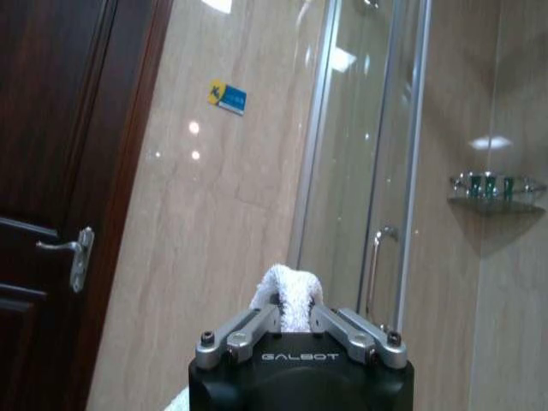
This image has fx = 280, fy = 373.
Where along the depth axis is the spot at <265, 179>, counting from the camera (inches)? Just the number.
34.0

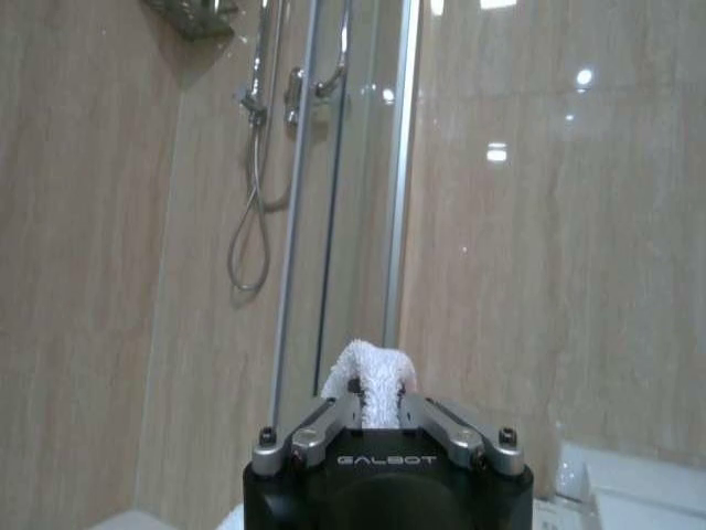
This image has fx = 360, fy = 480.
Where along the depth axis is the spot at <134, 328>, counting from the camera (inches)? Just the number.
43.1

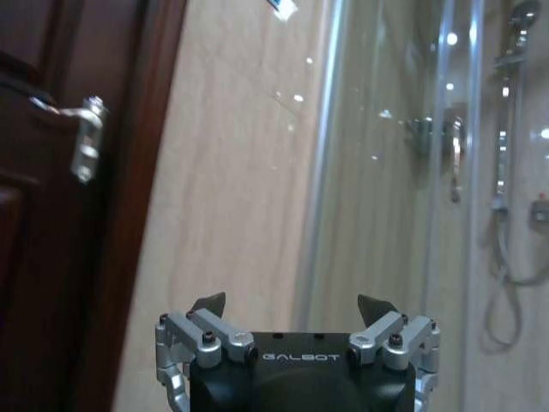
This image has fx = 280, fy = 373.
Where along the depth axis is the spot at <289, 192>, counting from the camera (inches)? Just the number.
32.2

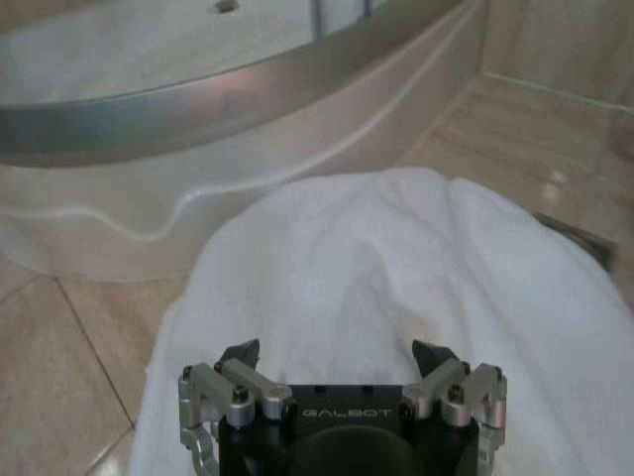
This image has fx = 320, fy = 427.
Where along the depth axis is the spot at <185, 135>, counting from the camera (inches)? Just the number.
13.9

